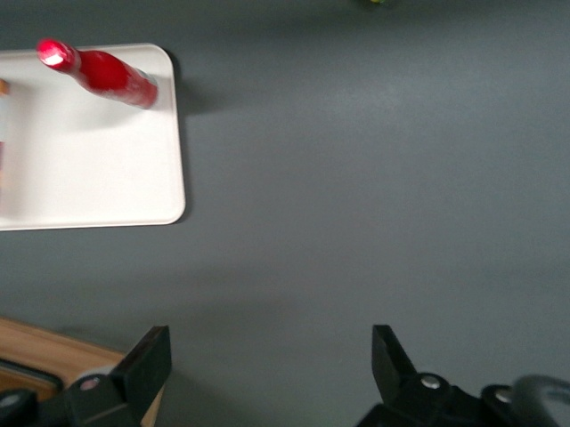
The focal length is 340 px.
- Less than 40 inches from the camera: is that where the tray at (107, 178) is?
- yes
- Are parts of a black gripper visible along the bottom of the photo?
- Yes, they are
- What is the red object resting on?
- A white tray
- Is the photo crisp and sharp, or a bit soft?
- A bit soft
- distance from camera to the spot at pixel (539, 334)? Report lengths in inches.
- Depth: 21.9 inches.
